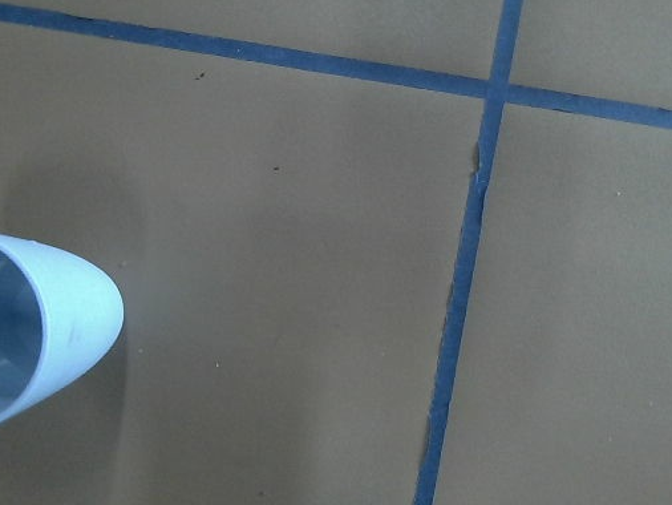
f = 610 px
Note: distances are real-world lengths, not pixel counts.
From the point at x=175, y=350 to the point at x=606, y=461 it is 239 millimetres.
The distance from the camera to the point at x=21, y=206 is 340 millimetres.
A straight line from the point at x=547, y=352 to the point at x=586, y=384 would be 26 millimetres long.
